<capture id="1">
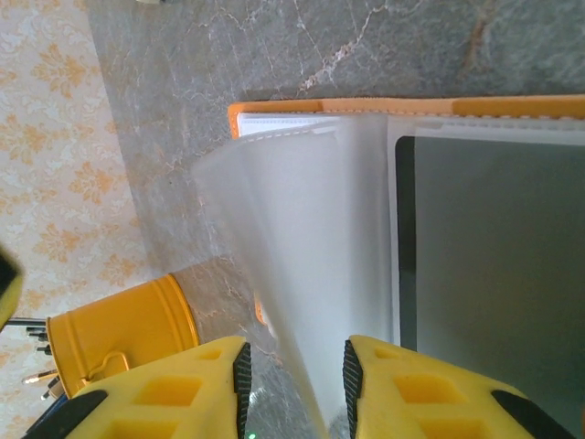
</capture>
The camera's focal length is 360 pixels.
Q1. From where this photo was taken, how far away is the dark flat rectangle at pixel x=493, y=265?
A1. Around 7.5 cm

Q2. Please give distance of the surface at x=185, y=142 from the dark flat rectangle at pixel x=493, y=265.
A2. Around 19.2 cm

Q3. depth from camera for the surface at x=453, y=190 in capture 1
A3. Around 7.7 cm

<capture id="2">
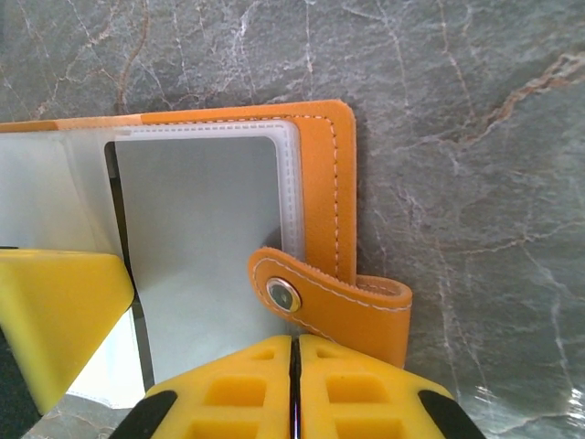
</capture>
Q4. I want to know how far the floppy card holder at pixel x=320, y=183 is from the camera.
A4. Around 8.0 cm

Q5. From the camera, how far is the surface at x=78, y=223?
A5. Around 11.4 cm

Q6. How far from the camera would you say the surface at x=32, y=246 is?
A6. Around 12.7 cm

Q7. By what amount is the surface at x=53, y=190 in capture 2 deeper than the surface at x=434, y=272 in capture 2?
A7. Around 3.7 cm

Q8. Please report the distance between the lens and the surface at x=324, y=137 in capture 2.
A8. Around 7.7 cm

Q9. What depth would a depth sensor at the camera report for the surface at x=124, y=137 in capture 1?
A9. Around 37.6 cm

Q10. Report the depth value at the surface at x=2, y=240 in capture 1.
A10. Around 43.8 cm

